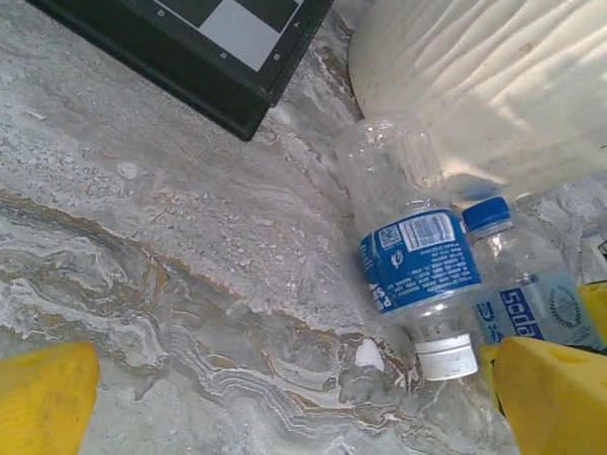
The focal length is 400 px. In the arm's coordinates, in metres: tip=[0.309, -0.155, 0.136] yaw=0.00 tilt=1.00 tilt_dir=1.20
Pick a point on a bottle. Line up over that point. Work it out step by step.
Bottle: at (421, 275)
Where the gripper would land: (172, 385)
Offset right in the image ≈ 0.115 m
Offset up in the image ≈ 0.056 m
Image right, in the arm's axes = (cos(yaw), sin(yaw)) = (cos(0.00), sin(0.00)) = (1.000, 0.000)
Image up, in the arm's axes = (-sin(yaw), cos(yaw)) = (0.000, 1.000)
Move = offset right * image right + offset up * image up = 0.115 * (1.000, 0.000) + 0.056 * (0.000, 1.000) = (0.115, 0.056) m
Target = tip + move = (0.309, -0.155) + (0.115, 0.056) = (0.424, -0.099) m
Length of the move = sqrt(0.115^2 + 0.056^2) = 0.128 m
Lined up to begin with (within 0.02 m)? 0.128 >= 0.02, so no
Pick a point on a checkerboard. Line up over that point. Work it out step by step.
Checkerboard: at (241, 10)
Where the gripper would land: (172, 385)
Offset right in the image ≈ 0.004 m
Offset up in the image ≈ 0.214 m
Image right, in the arm's axes = (cos(yaw), sin(yaw)) = (cos(0.00), sin(0.00)) = (1.000, 0.000)
Image up, in the arm's axes = (-sin(yaw), cos(yaw)) = (0.000, 1.000)
Move = offset right * image right + offset up * image up = 0.004 * (1.000, 0.000) + 0.214 * (0.000, 1.000) = (0.004, 0.214) m
Target = tip + move = (0.309, -0.155) + (0.004, 0.214) = (0.313, 0.059) m
Length of the move = sqrt(0.004^2 + 0.214^2) = 0.214 m
Lined up to begin with (within 0.02 m)? 0.214 >= 0.02, so no
